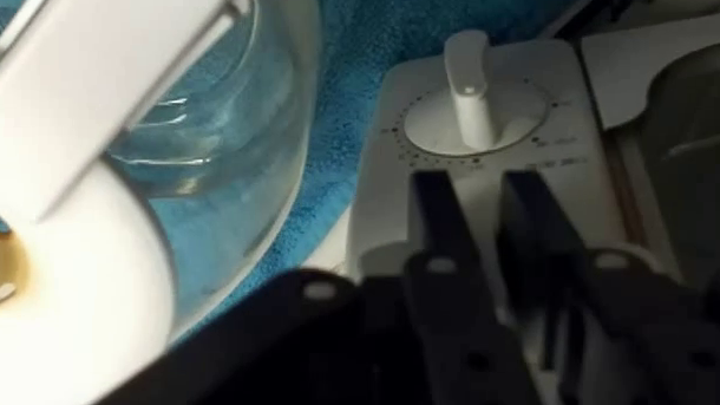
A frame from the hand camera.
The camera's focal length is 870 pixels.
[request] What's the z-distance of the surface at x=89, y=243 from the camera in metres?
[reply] 0.171 metres
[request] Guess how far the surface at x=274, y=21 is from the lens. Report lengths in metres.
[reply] 0.245 metres
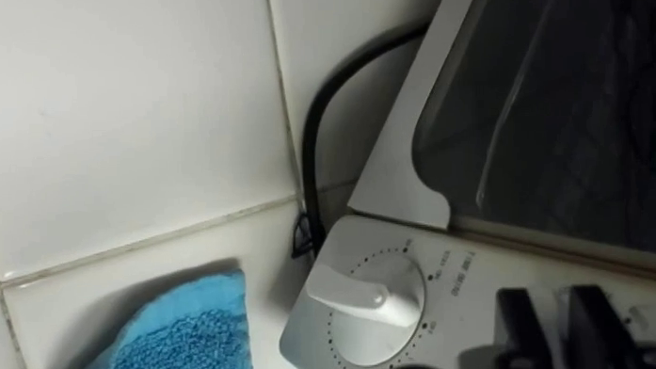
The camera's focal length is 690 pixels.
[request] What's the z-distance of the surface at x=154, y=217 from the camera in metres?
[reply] 0.251 metres
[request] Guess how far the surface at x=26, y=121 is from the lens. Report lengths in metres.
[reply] 0.224 metres
